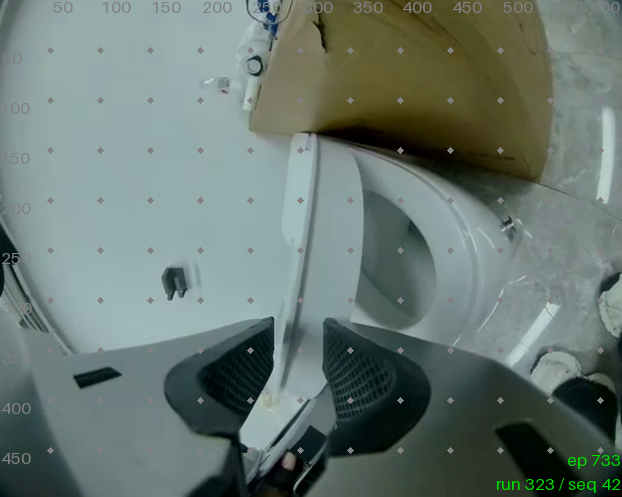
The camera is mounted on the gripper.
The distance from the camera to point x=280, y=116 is 14.9 inches.
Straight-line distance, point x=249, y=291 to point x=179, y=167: 31.9 inches.
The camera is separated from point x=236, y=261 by 38.5 inches.
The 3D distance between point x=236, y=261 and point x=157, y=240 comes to 17.8 inches.
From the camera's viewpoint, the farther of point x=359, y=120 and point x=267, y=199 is point x=267, y=199.
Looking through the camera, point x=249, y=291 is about 43.7 inches away.
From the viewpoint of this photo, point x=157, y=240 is 30.3 inches away.
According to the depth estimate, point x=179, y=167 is 26.0 inches from the camera.
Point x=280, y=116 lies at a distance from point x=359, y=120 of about 7.9 inches.
